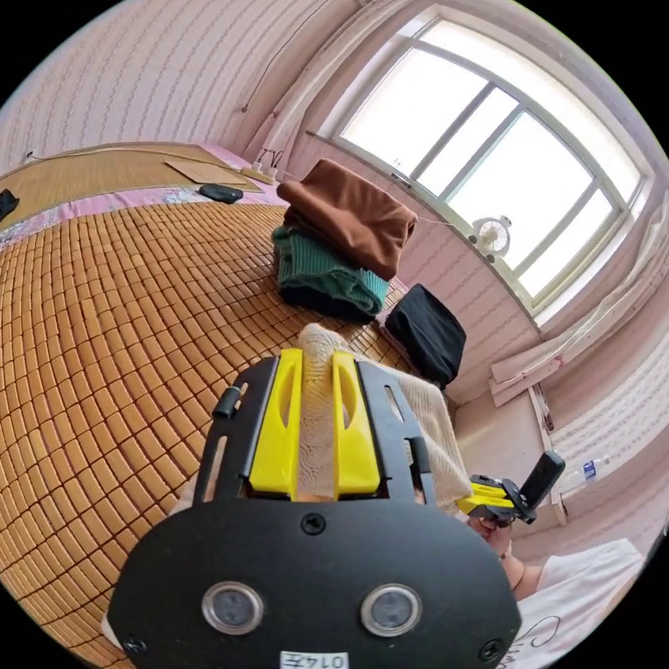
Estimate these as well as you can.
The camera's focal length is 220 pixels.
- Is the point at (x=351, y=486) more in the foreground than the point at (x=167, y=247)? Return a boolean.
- true
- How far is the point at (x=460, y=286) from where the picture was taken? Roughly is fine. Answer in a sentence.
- The camera is 155 centimeters from the point at (x=460, y=286).
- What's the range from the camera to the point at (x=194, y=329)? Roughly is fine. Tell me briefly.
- Depth: 35 centimeters.
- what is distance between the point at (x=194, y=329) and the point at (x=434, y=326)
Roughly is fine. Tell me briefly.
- About 69 centimeters apart.
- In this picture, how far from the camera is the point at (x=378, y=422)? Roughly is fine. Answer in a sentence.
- That's 8 centimeters.
